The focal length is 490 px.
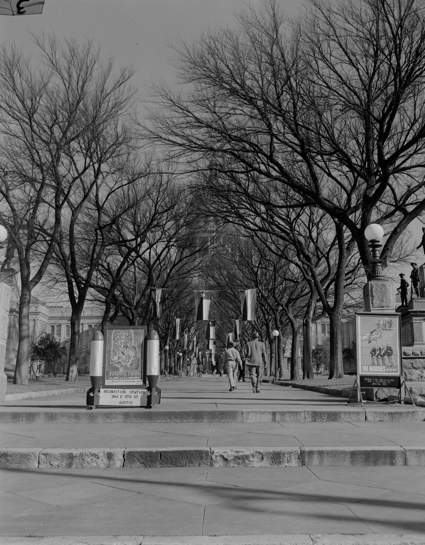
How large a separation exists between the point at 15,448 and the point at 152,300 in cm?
2557

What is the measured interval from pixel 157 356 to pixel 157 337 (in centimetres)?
33

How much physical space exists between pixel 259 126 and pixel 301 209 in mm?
8969

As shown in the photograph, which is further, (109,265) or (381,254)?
(109,265)

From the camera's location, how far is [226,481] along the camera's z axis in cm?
483

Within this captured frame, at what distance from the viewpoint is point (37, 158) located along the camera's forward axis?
19281 millimetres

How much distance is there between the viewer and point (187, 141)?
16359mm

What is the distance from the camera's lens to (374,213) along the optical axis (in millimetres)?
24109

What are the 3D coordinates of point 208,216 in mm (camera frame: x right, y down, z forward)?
(-166, -2266, 19922)

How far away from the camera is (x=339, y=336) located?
62.5 feet

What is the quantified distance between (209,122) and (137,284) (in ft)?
77.1

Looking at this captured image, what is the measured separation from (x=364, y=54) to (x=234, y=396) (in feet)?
34.2

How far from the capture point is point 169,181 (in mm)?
24719

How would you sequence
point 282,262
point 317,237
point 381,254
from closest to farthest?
point 381,254, point 317,237, point 282,262

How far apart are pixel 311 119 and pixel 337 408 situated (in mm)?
10396

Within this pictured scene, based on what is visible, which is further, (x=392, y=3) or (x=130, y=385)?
(x=392, y=3)

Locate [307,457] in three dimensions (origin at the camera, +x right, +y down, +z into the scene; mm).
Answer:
(1063, 2072, 5516)

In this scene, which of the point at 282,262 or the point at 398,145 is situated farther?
the point at 282,262

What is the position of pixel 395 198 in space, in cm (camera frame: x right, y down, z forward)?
(708, -287, 1906)

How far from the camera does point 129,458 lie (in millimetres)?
5555

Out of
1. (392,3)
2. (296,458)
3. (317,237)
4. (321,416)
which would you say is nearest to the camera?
(296,458)

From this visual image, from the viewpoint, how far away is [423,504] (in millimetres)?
3957

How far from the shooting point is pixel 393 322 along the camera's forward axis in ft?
31.2
